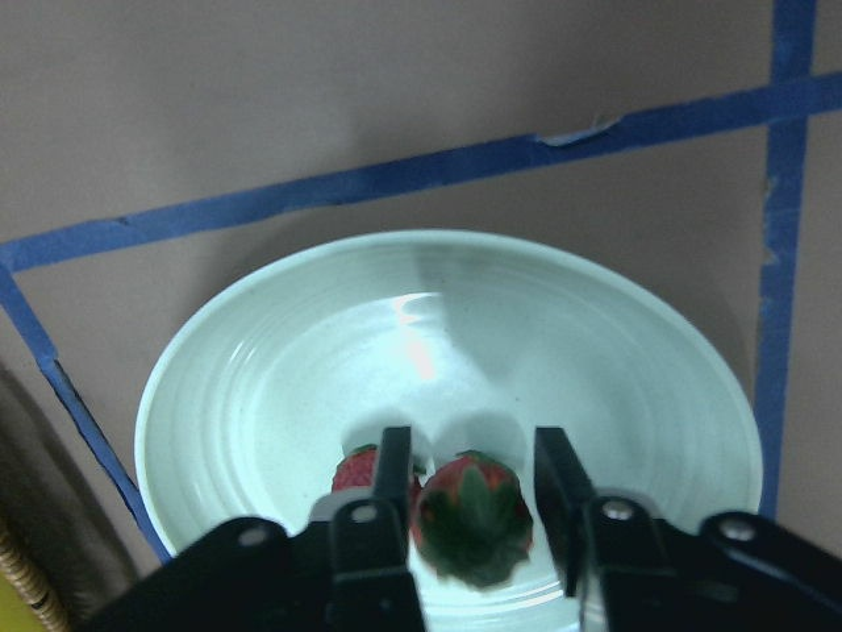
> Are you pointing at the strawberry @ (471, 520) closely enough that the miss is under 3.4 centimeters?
yes
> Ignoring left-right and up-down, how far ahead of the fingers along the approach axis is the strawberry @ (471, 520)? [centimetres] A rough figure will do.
1 centimeter
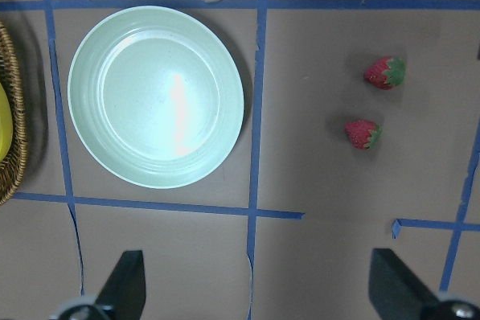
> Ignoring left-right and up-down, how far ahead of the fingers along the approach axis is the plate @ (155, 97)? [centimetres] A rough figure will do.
28 centimeters
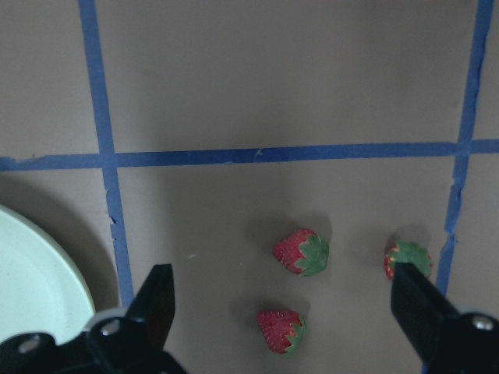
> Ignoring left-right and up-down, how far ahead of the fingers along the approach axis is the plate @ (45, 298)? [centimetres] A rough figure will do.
8 centimeters
